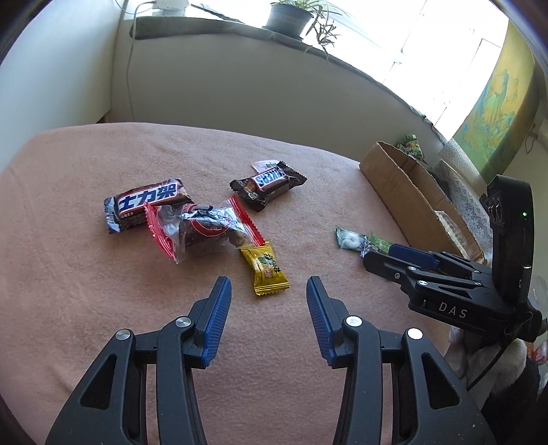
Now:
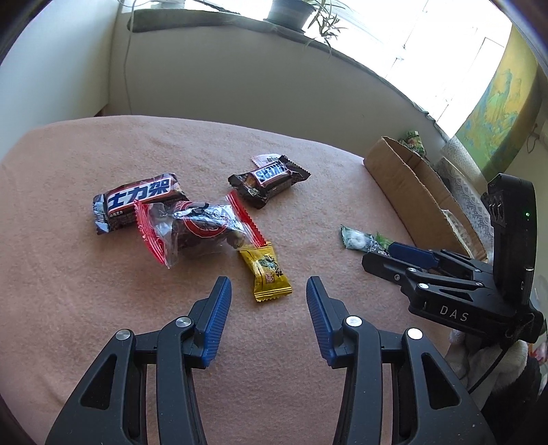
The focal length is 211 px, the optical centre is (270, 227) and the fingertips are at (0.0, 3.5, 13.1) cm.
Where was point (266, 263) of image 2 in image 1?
[265, 260]
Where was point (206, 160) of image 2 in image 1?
[208, 166]
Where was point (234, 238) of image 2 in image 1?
[236, 237]
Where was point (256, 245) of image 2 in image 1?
[256, 244]
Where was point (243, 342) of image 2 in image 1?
[243, 332]
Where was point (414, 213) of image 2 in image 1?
[408, 215]
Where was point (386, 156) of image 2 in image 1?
[381, 160]
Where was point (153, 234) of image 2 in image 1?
[163, 233]
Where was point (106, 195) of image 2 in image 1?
[116, 198]
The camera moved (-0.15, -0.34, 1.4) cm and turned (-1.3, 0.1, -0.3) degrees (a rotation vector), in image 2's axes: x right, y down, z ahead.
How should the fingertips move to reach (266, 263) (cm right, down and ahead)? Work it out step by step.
Same point in image 1: (265, 260)
Lens distortion: small
Corrected for the turn = (265, 260) rotated by (1.3, -0.1, 0.3) degrees = (264, 255)
Disparity in y = 255 - 263 = -8 px, too small to triangulate
Estimated depth ≈ 14.4 cm
Right of the camera = (x - centre x) * depth / focal length = (266 - 270) * 14.4 / 211 = -0.3 cm
Down from the camera = (y - centre y) * depth / focal length = (263 - 227) * 14.4 / 211 = 2.5 cm
Offset = (right, down, depth) - fingertips = (-0.3, 2.5, 14.4) - (0.0, 3.5, 13.1) = (-0.3, -1.0, 1.3) cm
Would the fingertips close on that exact spot? no
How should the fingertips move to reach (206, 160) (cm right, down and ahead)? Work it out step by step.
Same point in image 1: (208, 166)
Lens distortion: small
Corrected for the turn = (208, 166) rotated by (1.3, -0.1, 0.3) degrees = (208, 160)
Disparity in x = 208 - 206 = 2 px, too small to triangulate
Estimated depth ≈ 20.1 cm
Right of the camera ≈ -6.5 cm
Down from the camera ≈ -6.9 cm
Offset = (right, down, depth) - fingertips = (-6.5, -6.9, 20.1) - (0.0, 3.5, 13.1) = (-6.5, -10.4, 7.0) cm
Would the fingertips close on that exact spot? no
